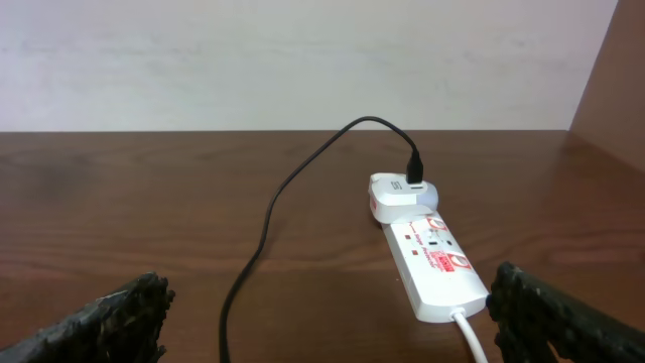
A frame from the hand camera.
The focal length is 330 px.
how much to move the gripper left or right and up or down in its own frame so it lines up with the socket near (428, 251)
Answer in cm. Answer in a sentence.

The sideways and vertical offset from the gripper's axis to the socket near (428, 251) is 10.2 cm right and 11.8 cm down.

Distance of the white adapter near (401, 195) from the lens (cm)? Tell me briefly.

Estimated at 33.6 cm.

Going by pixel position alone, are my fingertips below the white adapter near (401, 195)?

Yes.

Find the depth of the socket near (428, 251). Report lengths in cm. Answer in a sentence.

That's 30.7 cm.

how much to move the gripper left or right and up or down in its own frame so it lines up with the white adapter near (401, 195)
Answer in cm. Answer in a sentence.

The gripper should go 8.3 cm right and 8.3 cm down.

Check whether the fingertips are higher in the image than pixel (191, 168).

No.

